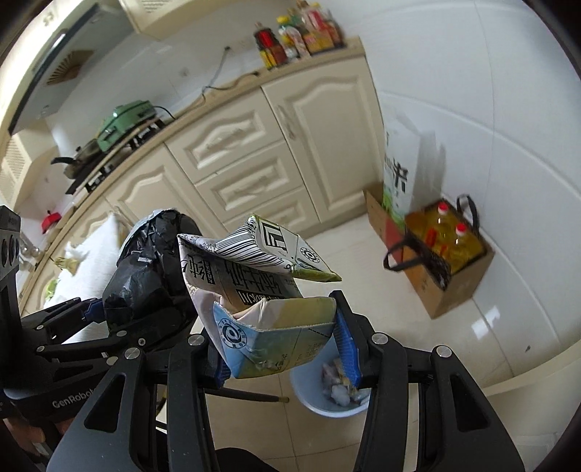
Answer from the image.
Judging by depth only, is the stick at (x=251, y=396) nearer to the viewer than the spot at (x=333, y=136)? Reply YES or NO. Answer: YES
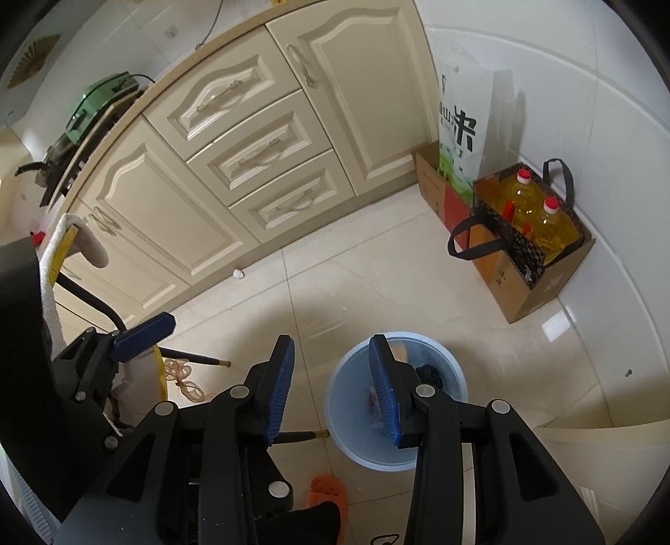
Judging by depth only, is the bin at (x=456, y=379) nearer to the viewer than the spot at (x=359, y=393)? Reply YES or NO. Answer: YES
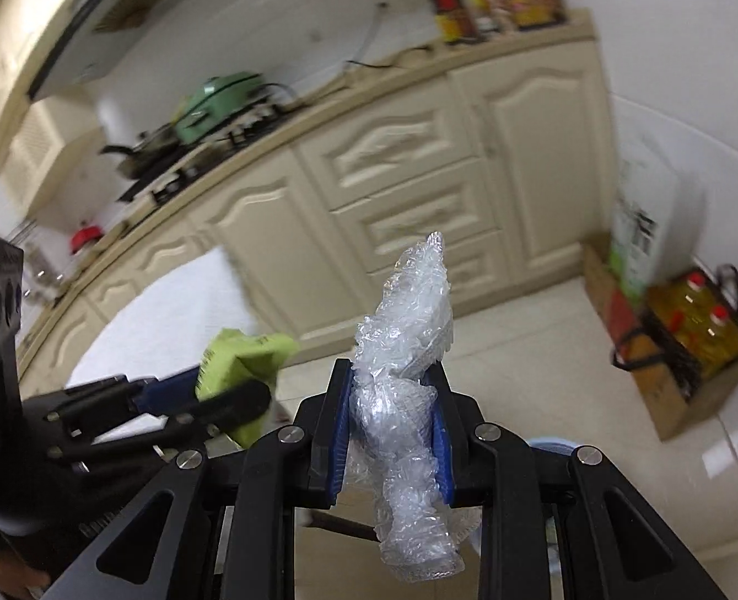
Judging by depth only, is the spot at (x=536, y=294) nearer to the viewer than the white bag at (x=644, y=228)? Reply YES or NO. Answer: NO
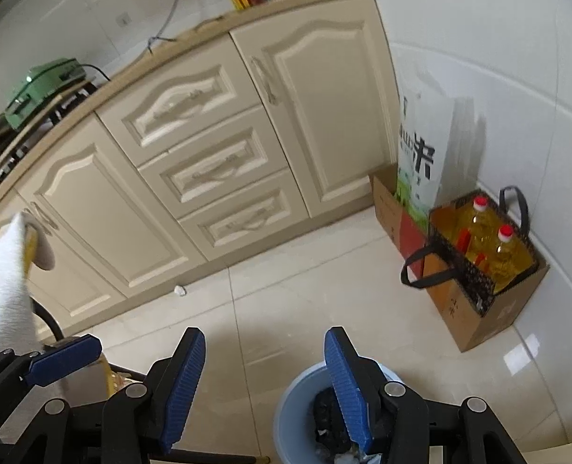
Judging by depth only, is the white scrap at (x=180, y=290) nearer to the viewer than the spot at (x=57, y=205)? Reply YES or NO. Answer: NO
